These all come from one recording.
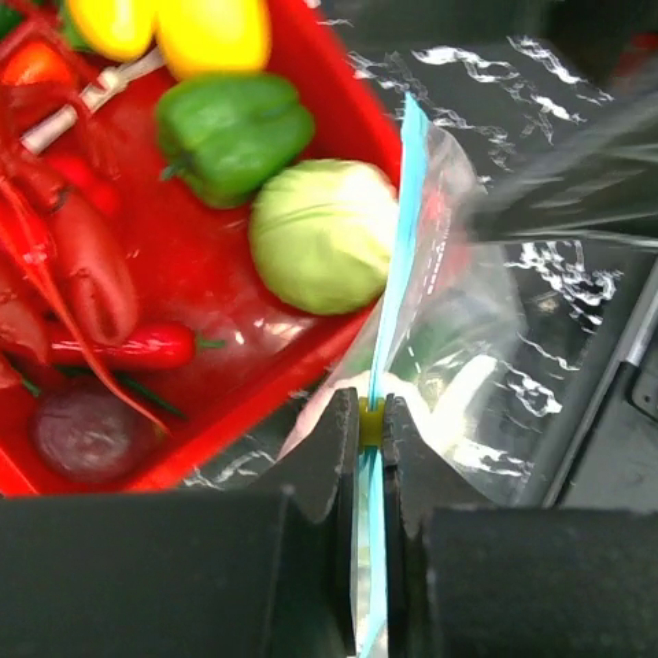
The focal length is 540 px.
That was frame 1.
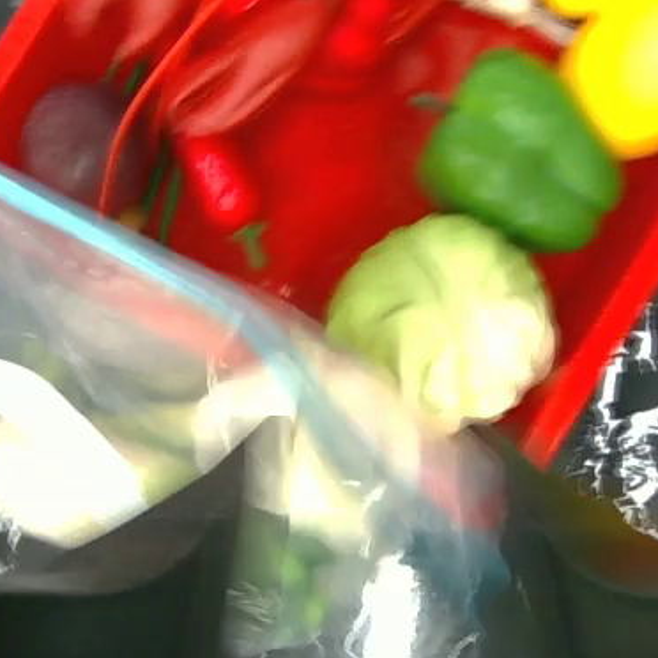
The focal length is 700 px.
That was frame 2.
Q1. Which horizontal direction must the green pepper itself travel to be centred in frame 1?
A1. right

